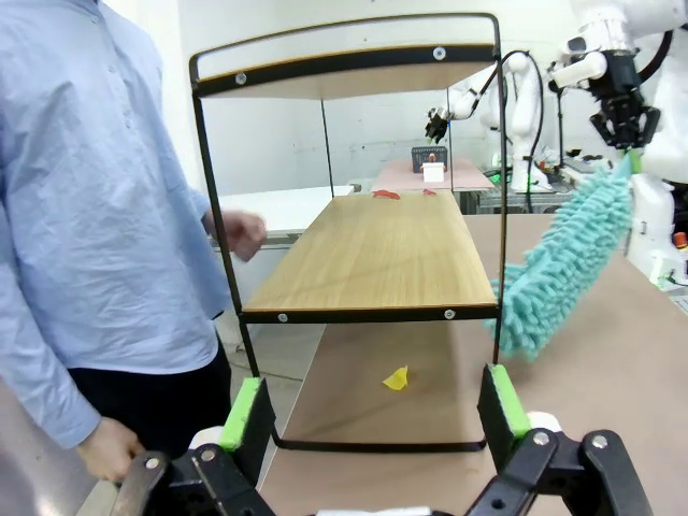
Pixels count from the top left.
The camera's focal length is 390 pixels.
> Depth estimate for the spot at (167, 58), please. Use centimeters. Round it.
About 161 centimeters from the camera.
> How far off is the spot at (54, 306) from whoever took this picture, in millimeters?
I'd say 368 millimeters.
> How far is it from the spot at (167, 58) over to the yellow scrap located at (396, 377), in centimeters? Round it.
Around 190 centimeters.
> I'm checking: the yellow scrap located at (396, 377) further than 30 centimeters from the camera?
Yes
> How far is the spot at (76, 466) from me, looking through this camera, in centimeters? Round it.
113 centimeters from the camera.
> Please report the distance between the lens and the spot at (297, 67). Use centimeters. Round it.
Maybe 22 centimeters.
